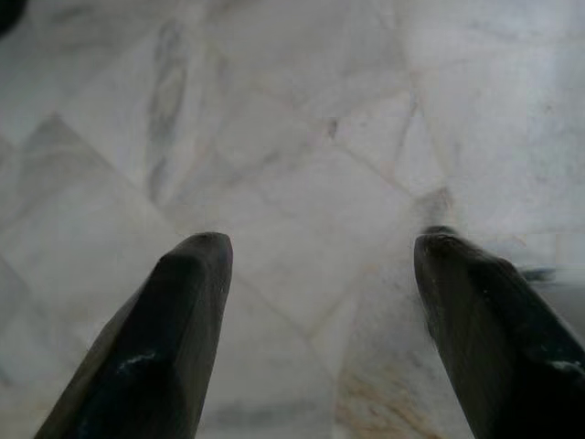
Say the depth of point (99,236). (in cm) 83.0 centimetres or so.
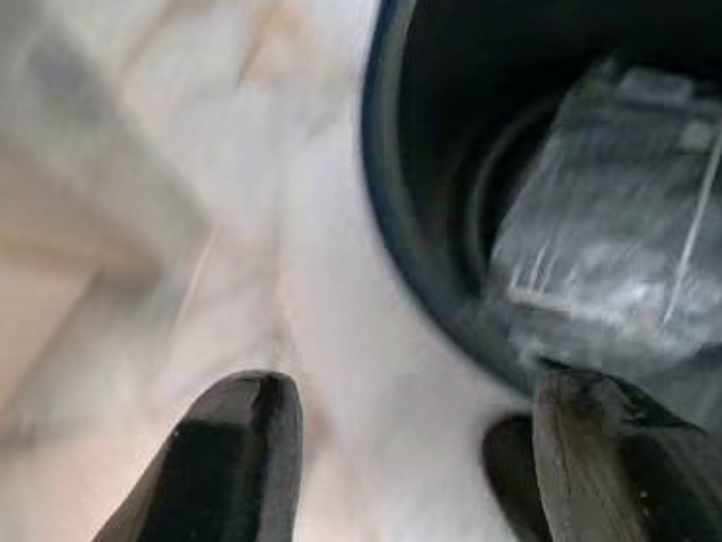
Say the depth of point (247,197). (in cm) 64.4 centimetres or so.
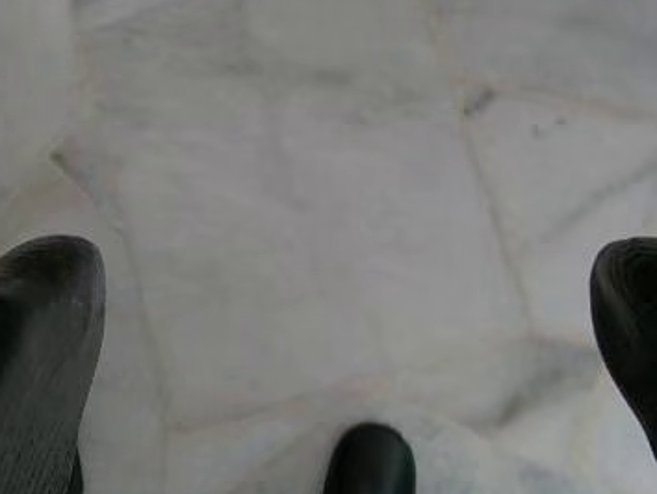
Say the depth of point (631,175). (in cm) 67.3 centimetres or so.
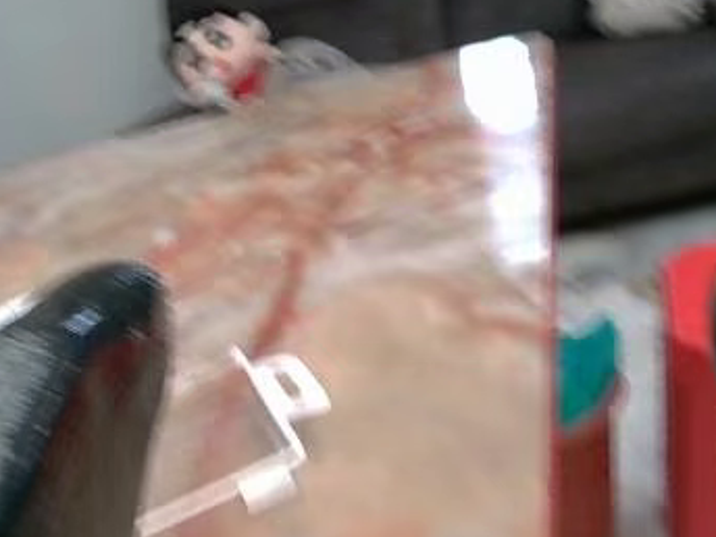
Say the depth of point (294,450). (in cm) 29.8 centimetres or so.
